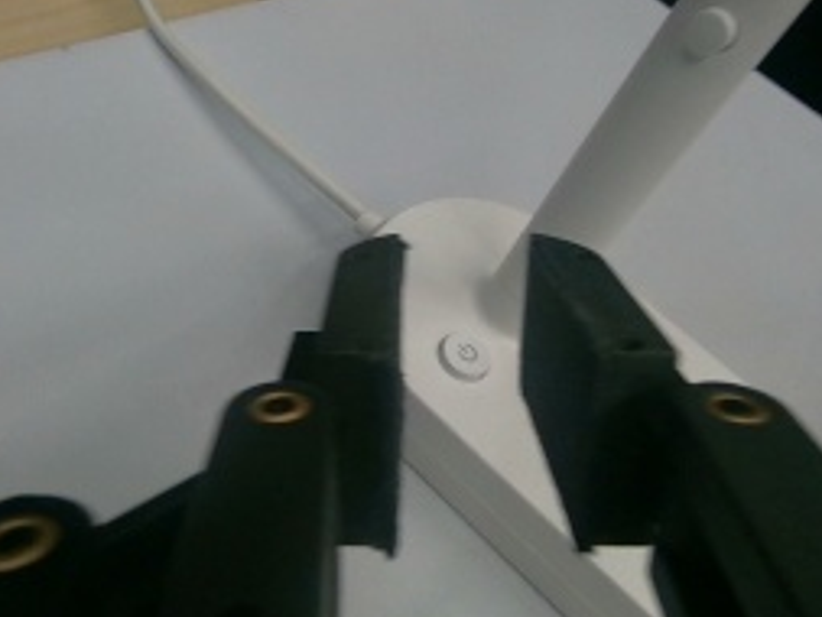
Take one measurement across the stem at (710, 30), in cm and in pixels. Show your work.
Actual span ≈ 2.1 cm
Edges: (678, 3), (755, 67)
Apparent span = sqrt((755 - 678)^2 + (67 - 3)^2) = 100 px
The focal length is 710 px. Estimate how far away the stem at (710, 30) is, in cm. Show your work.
Depth = focal length * actual span / apparent span = 710 * 2.1 / 100 = 14.9 cm
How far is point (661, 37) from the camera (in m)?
0.15
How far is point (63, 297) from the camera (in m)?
0.22
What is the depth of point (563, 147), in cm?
35.2
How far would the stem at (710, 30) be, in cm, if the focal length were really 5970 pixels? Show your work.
Depth = focal length * actual span / apparent span = 5970 * 2.1 / 100 = 125.4 cm
